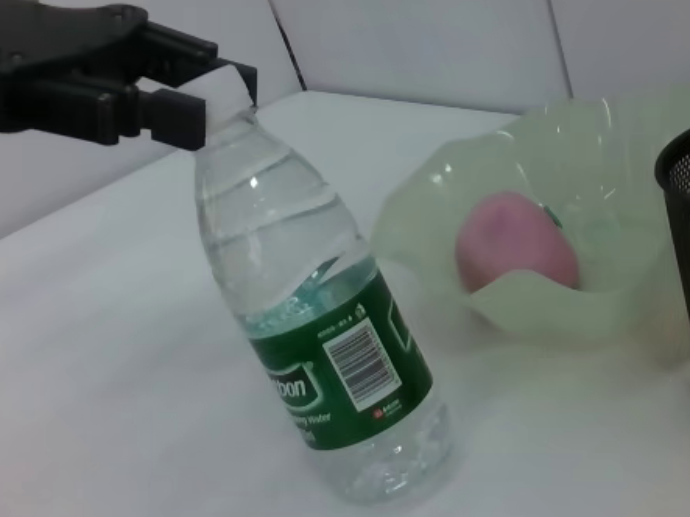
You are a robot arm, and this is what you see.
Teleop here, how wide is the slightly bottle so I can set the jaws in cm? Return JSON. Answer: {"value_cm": 5.7}
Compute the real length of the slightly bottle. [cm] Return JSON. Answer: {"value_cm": 18.5}
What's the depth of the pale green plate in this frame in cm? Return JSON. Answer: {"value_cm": 55.6}
